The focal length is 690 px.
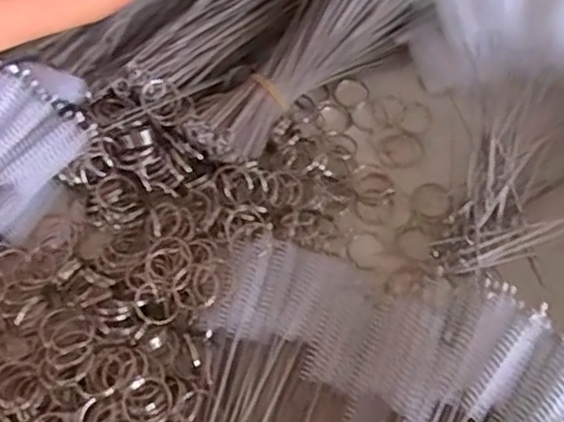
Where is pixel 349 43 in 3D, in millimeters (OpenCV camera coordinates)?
(43, -108, 436)

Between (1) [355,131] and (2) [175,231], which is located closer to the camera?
(2) [175,231]

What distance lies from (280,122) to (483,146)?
12.5 cm

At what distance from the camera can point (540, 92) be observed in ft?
1.370

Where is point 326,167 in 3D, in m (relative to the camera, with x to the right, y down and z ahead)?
(0.028, -0.027, 0.429)

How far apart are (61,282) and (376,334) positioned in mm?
182

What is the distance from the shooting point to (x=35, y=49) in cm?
45.8

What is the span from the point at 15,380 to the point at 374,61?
11.36 inches

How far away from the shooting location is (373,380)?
1.129 feet

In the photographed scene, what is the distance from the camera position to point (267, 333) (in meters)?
0.372

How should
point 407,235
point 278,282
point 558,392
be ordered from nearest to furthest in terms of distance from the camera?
point 558,392, point 278,282, point 407,235

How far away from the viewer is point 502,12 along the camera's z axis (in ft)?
1.385

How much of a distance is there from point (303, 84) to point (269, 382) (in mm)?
189

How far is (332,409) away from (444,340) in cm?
6.8

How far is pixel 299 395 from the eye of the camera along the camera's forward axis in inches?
14.15

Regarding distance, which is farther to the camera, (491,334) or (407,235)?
(407,235)

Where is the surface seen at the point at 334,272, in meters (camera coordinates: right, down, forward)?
(0.029, 0.034, 0.380)

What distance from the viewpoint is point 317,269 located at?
380mm

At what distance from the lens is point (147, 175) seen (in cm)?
42.2

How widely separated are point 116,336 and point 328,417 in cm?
12.1

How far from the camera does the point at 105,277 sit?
39.8 centimetres

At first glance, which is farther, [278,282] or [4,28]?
[278,282]

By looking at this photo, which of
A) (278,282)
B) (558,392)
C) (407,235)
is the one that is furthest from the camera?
(407,235)
